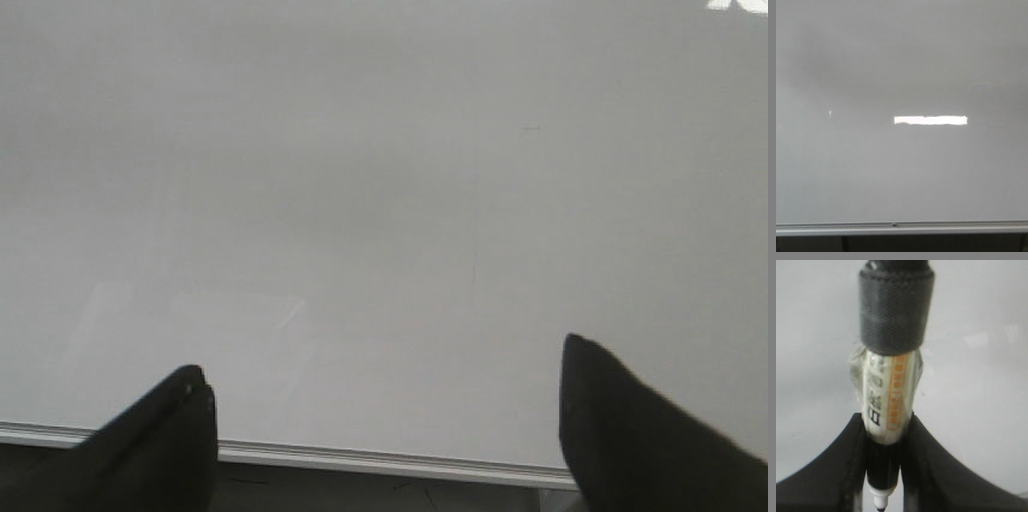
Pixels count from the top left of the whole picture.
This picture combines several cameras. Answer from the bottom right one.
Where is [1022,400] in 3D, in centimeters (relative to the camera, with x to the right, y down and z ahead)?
(9.8, 1.2, 21.9)

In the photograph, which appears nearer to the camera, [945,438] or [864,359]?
[864,359]

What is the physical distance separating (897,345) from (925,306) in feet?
0.05

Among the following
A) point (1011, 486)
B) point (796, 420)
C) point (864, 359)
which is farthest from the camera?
point (1011, 486)

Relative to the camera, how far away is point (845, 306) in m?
0.13

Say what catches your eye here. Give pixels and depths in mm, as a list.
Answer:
- marker (887,401): 95 mm
- board (781,365): 149 mm

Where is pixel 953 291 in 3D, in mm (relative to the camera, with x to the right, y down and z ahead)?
(27, -50, 138)

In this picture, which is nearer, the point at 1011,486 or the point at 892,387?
the point at 892,387

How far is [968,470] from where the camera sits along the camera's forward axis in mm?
79

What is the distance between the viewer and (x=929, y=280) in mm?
72

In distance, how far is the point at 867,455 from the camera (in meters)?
0.11

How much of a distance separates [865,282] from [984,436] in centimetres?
21.2

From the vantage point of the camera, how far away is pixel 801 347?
5.61 inches

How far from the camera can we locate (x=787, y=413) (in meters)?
0.18

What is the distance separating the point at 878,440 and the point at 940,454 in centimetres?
3.0

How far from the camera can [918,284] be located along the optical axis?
7.0 centimetres

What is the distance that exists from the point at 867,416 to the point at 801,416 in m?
0.10

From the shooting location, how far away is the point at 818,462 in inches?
3.07
